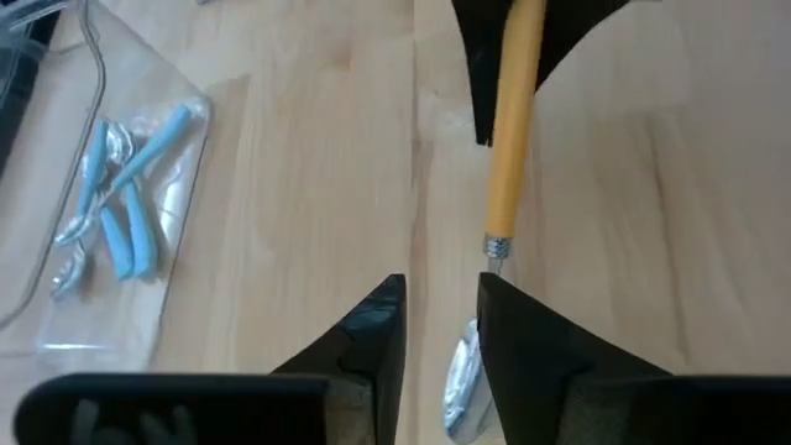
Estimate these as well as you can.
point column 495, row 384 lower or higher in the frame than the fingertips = lower
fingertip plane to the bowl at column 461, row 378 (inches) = 2.3
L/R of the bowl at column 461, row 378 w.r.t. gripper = right
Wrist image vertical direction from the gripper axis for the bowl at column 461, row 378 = down
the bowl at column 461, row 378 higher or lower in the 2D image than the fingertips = lower
